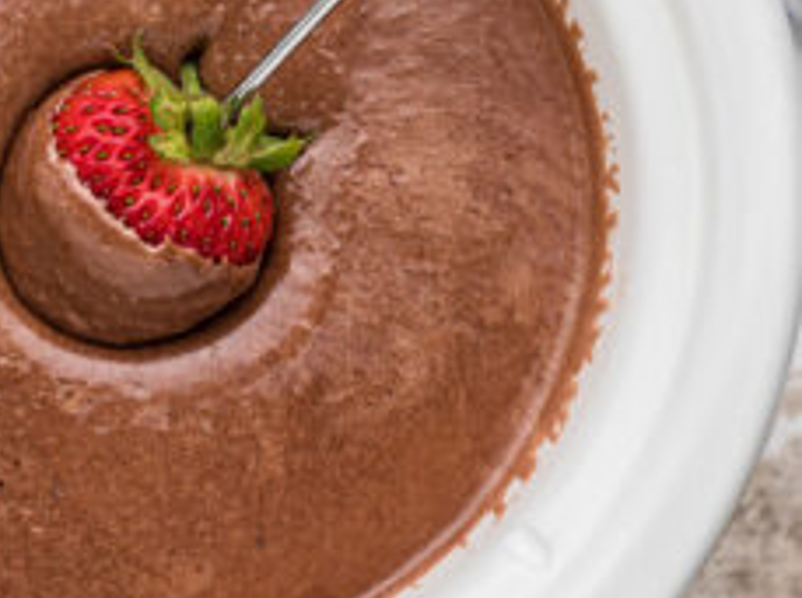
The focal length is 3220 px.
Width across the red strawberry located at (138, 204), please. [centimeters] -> 4.1 cm
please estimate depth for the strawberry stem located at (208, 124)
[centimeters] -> 47.4 cm
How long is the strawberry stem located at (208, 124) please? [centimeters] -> 2.9 cm
